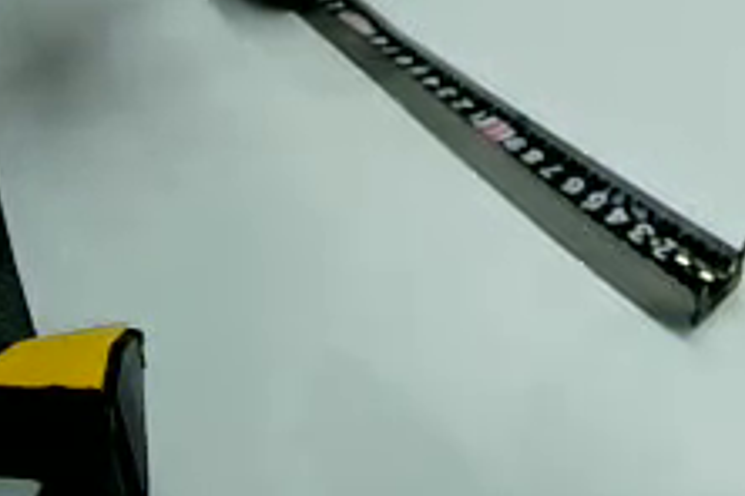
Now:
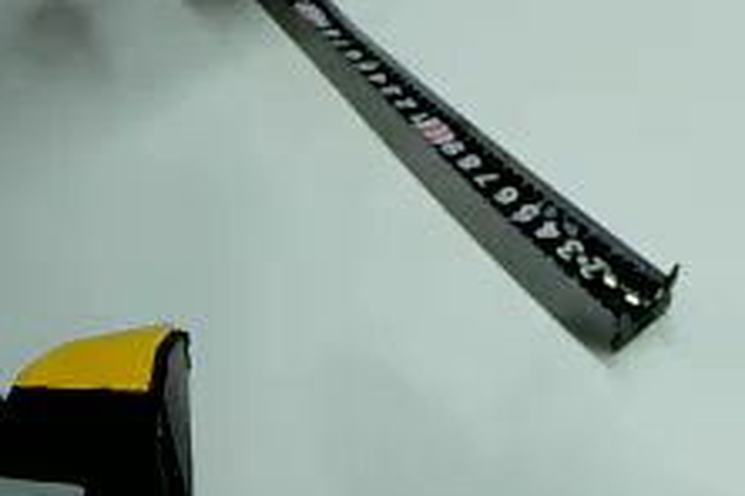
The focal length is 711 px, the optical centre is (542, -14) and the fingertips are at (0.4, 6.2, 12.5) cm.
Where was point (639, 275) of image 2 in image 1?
[712, 253]
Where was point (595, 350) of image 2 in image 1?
[673, 327]
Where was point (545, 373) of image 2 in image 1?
[604, 358]
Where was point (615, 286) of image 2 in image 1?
[689, 264]
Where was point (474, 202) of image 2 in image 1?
[541, 194]
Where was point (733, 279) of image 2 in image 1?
out of view
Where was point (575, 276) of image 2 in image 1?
[650, 258]
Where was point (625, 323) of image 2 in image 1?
[704, 298]
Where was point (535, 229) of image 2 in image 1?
[605, 216]
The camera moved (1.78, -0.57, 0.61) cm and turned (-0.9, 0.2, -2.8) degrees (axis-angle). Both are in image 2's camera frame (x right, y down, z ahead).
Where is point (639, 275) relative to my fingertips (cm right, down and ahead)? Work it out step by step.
In image 1: (712, 253)
Lens distortion: too large to triangulate
Depth by eye: about 19.4 cm
Right of the camera: about 2.8 cm
Down from the camera: about 8.5 cm
From the fingertips = (right, down, depth) - fingertips = (2.8, 8.5, 19.4) - (0.4, 6.2, 12.5) = (2.4, 2.3, 6.9) cm
Between the fingers? no
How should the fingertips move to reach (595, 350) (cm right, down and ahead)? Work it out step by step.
In image 1: (673, 327)
Lens distortion: too large to triangulate
Depth by eye: about 18.5 cm
Right of the camera: about 1.5 cm
Down from the camera: about 10.5 cm
From the fingertips = (right, down, depth) - fingertips = (1.5, 10.5, 18.5) - (0.4, 6.2, 12.5) = (1.1, 4.3, 6.0) cm
Between the fingers? no
